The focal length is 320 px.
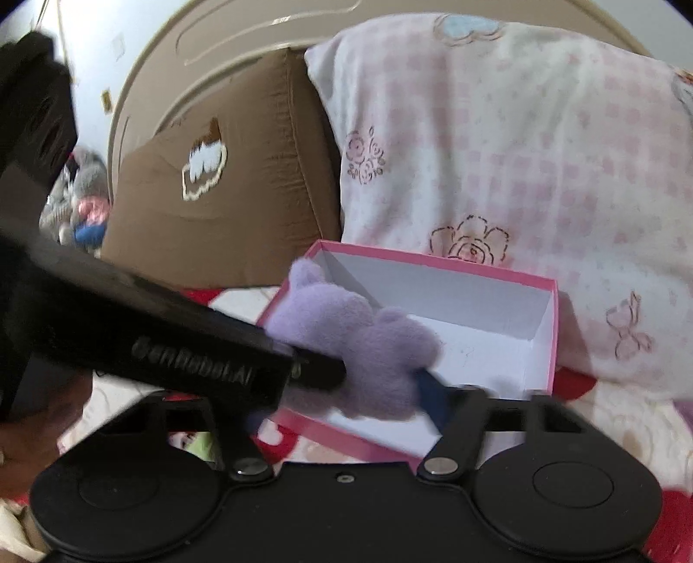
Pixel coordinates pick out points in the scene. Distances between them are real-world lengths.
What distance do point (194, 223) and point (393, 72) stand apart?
391mm

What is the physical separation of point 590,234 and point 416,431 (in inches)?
11.05

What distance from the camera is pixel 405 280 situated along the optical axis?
14.92 inches

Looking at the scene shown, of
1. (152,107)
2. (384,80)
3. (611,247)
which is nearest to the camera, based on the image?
(611,247)

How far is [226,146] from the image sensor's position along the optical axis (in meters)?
0.42

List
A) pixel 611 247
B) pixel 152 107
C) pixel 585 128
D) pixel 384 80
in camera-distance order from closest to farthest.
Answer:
pixel 585 128 → pixel 611 247 → pixel 384 80 → pixel 152 107

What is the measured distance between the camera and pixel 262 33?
14.61 inches

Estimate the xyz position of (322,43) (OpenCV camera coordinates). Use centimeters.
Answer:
(-3.1, -34.4, 33.3)

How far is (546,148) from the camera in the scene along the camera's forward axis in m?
0.25

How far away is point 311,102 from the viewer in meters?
0.39

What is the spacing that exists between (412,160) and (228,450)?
343 millimetres

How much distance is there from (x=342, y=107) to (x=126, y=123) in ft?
2.32

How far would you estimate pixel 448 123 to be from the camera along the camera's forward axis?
29.1 cm

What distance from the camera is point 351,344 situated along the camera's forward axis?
0.464 feet

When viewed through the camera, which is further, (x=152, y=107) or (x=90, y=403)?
(x=152, y=107)

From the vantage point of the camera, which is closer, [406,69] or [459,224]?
[406,69]

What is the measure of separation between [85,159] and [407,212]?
1.35 meters

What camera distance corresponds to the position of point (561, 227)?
27.5 centimetres

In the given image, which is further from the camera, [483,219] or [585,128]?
[483,219]

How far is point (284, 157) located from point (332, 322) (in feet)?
1.14

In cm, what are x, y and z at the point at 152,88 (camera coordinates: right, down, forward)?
(-44.8, -48.8, 52.5)

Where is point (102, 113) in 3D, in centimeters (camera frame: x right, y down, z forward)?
(-88.9, -68.1, 77.2)

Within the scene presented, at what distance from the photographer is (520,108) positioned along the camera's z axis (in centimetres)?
24.1
